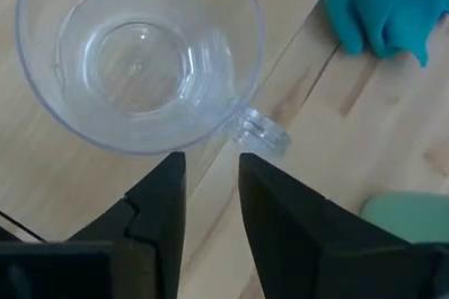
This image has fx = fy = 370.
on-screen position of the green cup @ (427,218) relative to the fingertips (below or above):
Below.
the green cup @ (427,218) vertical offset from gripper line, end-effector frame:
4.5 inches down.
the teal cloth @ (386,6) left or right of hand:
Right.
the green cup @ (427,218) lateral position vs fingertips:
6.7 inches to the right.
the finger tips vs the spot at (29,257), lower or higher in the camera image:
Higher.
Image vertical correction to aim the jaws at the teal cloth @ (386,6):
Up.
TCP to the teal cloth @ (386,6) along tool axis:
9.0 inches.
